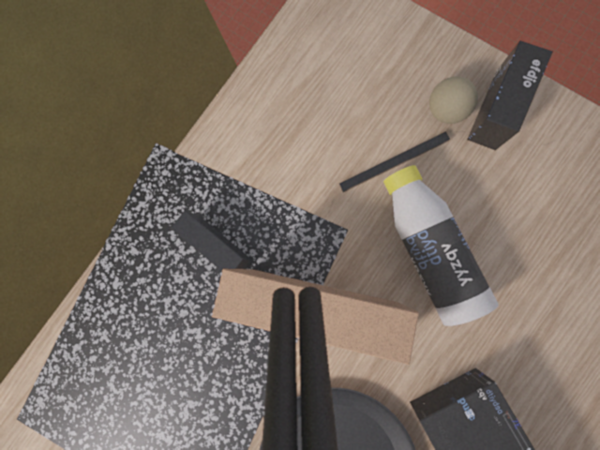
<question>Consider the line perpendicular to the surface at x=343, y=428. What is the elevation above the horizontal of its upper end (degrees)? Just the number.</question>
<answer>90</answer>
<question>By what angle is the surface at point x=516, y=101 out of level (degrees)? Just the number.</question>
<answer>0</answer>
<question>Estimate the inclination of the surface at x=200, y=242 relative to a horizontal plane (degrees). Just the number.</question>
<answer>0</answer>
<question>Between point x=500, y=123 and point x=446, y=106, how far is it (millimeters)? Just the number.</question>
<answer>45</answer>
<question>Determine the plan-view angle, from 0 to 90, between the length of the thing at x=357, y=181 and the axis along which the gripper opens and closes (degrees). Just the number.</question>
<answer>24</answer>
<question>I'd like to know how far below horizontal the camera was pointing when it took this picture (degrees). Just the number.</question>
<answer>80</answer>
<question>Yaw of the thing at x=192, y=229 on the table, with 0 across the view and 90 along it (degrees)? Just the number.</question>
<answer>39</answer>
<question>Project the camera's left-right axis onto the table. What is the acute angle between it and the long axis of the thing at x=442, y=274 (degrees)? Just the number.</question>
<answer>66</answer>
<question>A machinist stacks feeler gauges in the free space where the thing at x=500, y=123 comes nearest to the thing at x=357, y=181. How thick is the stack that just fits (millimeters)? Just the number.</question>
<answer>16</answer>
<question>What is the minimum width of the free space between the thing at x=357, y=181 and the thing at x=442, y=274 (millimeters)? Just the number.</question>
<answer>11</answer>
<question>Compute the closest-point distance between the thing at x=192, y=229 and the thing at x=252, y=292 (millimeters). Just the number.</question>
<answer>4</answer>
